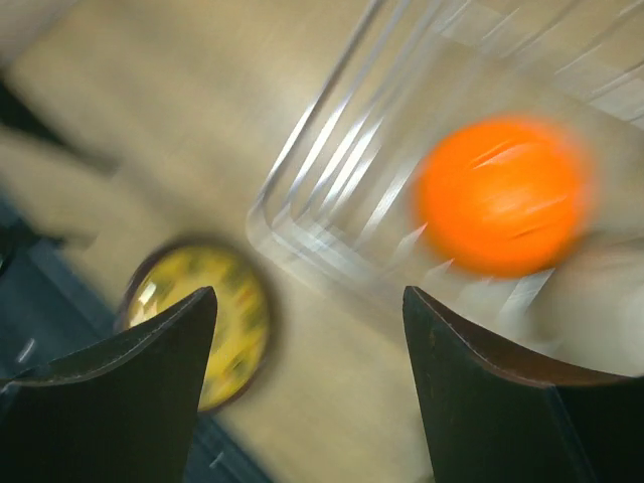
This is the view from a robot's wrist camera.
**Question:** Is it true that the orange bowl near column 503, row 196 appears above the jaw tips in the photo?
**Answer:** Yes.

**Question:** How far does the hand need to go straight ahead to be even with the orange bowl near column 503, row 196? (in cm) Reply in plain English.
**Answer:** Measured along the approach axis, the fingertips are short of the orange bowl near column 503, row 196 by 9.4 cm.

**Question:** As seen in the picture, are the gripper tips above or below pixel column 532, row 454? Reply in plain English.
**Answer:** In the picture, the gripper tips are above pixel column 532, row 454.

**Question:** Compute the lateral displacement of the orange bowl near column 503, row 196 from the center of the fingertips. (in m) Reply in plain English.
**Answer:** In the left-right direction, the orange bowl near column 503, row 196 is displaced from the claw by 0.115 m to the right.

